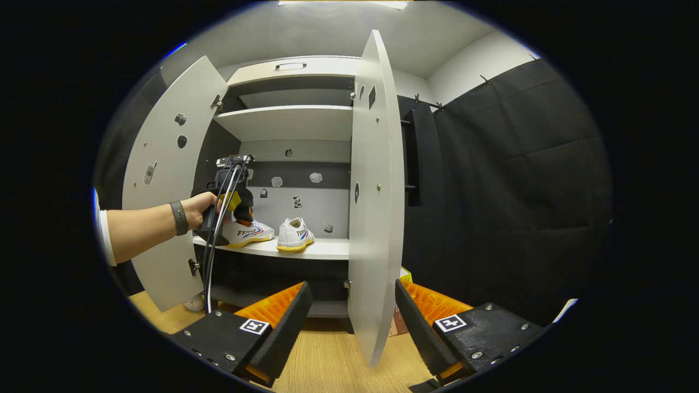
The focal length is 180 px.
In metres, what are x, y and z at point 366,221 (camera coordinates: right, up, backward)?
(0.023, -0.033, -0.245)

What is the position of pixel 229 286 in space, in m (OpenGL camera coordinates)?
(-0.402, -0.323, -0.406)

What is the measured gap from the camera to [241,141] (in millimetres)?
638

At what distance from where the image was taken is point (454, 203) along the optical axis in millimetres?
908

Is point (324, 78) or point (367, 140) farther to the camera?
point (324, 78)

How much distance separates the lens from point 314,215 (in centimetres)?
68.4

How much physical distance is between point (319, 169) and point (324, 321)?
66.1cm

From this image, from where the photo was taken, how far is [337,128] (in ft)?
1.979

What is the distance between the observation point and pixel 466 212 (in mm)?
824

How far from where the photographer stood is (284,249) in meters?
0.368

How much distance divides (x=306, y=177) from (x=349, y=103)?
41.1 cm

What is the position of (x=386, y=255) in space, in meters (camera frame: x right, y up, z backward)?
(0.034, -0.058, -0.155)

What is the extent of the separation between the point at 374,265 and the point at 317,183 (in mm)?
552

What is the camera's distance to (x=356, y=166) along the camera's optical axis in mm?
344

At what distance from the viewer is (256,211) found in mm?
647

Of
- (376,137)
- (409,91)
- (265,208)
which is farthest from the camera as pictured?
(409,91)

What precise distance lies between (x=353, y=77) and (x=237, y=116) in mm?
425

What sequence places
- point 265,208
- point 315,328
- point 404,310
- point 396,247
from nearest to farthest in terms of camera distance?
1. point 404,310
2. point 396,247
3. point 315,328
4. point 265,208

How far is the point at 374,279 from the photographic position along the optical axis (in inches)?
7.37

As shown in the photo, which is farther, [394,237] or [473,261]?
[473,261]

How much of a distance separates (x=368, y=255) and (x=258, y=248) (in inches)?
12.76

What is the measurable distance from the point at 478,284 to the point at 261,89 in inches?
57.07

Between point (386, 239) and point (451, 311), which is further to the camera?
point (386, 239)
